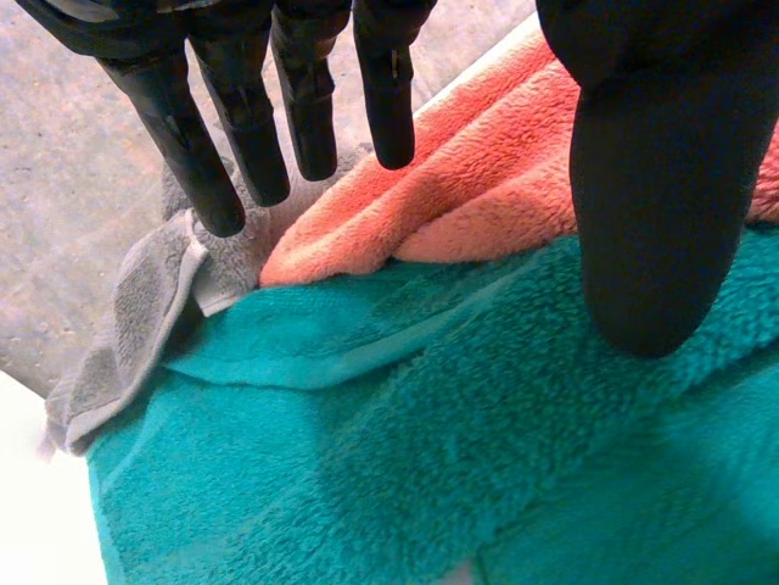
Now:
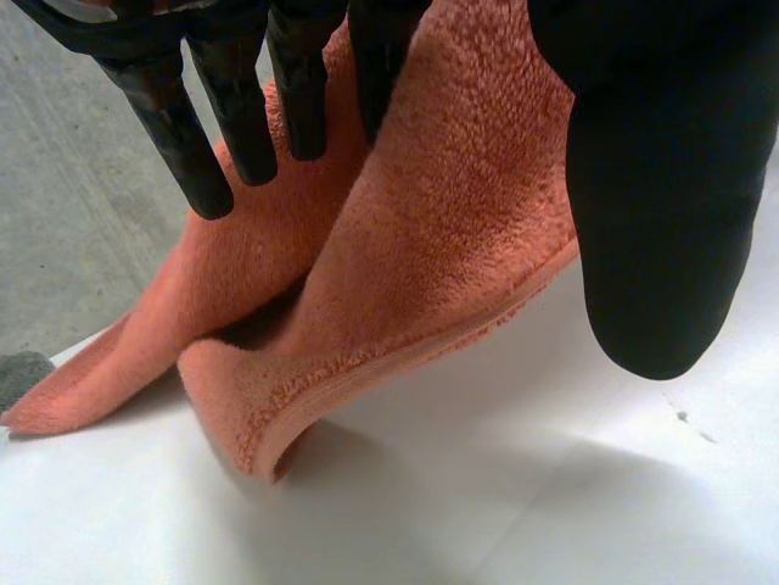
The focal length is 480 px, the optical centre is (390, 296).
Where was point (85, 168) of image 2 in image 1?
out of view
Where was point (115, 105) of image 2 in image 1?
out of view
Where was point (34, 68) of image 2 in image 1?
out of view
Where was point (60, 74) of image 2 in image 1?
out of view
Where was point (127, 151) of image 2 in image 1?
out of view
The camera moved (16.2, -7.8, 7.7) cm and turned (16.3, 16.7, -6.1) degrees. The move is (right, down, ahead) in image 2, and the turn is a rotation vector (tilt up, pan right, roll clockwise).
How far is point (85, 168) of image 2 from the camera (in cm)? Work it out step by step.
Match in image 1: out of view, so can't triangulate
Depth by eye ~ 51.2 cm
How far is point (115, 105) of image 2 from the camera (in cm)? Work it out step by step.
Match in image 1: out of view, so can't triangulate
Depth by eye ~ 52.4 cm
